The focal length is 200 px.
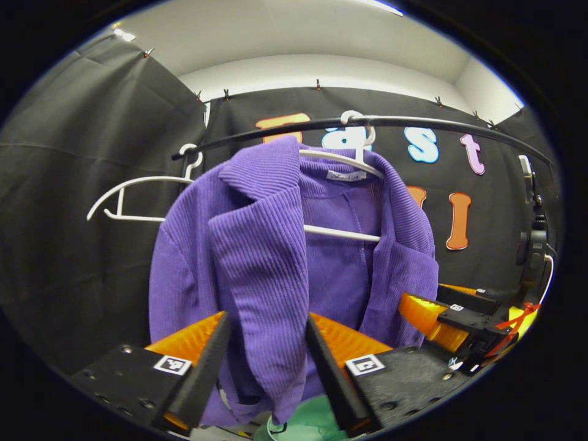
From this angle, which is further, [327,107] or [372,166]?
[327,107]

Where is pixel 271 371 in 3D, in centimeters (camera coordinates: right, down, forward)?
(-1.2, 13.1, 10.6)

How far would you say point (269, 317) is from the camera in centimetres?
12.8

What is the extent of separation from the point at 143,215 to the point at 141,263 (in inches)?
7.37

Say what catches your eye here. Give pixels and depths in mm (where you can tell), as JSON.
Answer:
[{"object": "dark rail", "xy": [429, 125]}, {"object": "purple jacket", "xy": [256, 257], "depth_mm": 136}, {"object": "hamper", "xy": [316, 422]}, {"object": "black cloth wall", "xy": [79, 201]}, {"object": "white hanger", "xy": [348, 161]}]

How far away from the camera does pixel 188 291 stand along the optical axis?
0.14m

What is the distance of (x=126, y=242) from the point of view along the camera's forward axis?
16.82 inches

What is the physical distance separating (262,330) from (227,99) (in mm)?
1301

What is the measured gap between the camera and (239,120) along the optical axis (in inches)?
35.86

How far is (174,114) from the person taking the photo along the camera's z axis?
0.64 meters

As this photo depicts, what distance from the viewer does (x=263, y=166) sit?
0.16 metres

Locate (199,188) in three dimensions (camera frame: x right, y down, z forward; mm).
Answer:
(-80, -32, 152)

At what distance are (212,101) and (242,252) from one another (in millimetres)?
1302

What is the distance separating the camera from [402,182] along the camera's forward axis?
0.20 metres

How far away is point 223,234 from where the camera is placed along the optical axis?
0.453ft

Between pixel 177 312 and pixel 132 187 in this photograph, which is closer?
pixel 177 312

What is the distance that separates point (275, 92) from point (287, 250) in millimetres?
1129

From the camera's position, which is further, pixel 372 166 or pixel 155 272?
pixel 372 166
